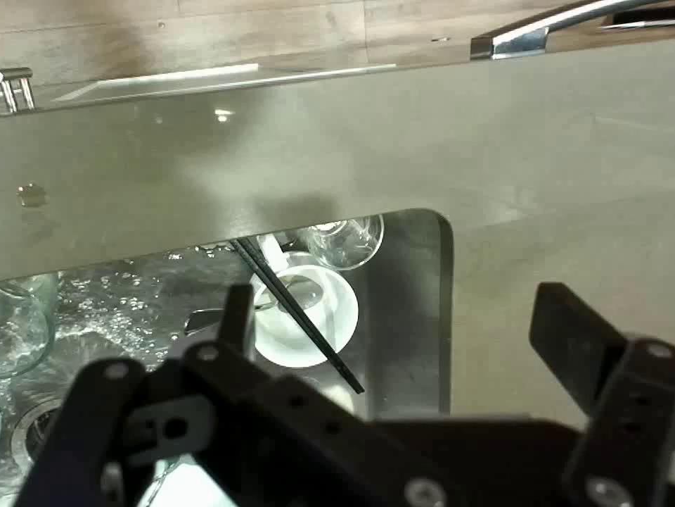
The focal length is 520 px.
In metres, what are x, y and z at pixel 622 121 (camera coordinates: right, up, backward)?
(0.212, 0.099, -0.404)

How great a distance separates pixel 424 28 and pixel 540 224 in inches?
45.74

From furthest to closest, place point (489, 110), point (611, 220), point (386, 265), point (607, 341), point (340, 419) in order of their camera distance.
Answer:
point (386, 265) > point (611, 220) > point (489, 110) > point (607, 341) > point (340, 419)

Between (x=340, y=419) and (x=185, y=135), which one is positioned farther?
(x=185, y=135)

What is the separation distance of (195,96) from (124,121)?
43mm

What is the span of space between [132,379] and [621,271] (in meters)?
0.46

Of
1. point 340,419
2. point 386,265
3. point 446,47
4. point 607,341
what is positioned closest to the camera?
point 340,419

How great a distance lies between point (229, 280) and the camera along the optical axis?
0.52m

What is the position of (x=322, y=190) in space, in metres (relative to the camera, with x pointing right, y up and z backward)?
(-0.010, 0.042, -0.341)

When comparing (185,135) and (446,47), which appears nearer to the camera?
(185,135)

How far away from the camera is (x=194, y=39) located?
1250 millimetres

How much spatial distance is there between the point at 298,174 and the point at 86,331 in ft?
1.02

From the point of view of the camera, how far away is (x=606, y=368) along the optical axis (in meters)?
0.13

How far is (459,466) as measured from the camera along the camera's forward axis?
0.09m

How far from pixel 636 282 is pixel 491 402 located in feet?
0.54

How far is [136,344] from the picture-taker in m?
0.53

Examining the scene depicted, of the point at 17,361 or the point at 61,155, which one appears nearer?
the point at 61,155

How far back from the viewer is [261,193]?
1.074 feet

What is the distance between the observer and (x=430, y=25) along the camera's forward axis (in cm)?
141.8

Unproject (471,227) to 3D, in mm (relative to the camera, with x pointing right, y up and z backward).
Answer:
(99, 19, -394)

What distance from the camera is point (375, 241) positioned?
1.623 feet

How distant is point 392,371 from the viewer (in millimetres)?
548

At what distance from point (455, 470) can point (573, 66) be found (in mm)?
362
